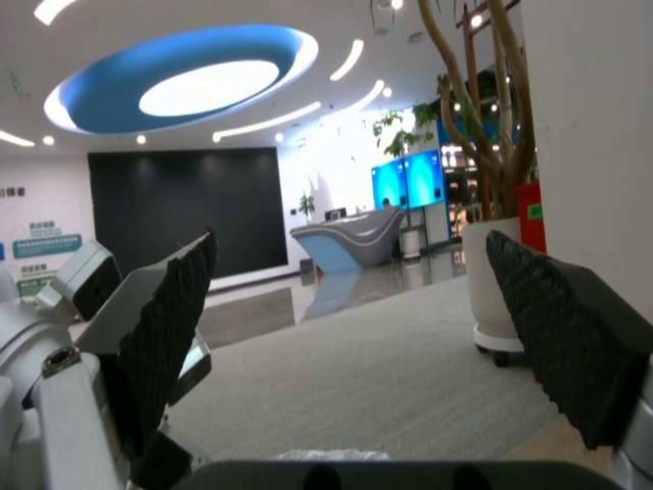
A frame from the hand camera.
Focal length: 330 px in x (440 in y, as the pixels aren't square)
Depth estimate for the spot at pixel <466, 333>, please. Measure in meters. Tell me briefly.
About 2.00 m.
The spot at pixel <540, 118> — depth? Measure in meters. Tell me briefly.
About 1.04 m.
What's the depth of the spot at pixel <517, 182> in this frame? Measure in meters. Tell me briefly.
Roughly 1.54 m.
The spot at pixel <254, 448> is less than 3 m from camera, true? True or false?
True.
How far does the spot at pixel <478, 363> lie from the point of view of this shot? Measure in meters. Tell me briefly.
The depth is 1.57 m.
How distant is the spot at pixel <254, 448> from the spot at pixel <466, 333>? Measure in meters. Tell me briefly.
It comes to 1.37 m.
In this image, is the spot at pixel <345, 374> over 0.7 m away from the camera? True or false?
True.
